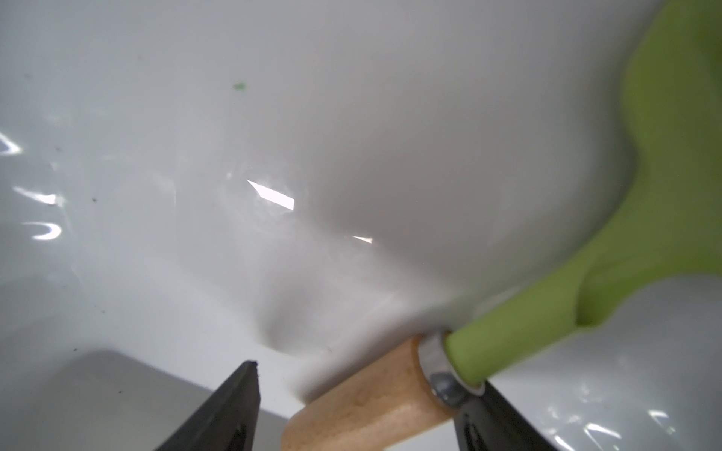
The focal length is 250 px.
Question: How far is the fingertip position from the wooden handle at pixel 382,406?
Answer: around 0.021 m

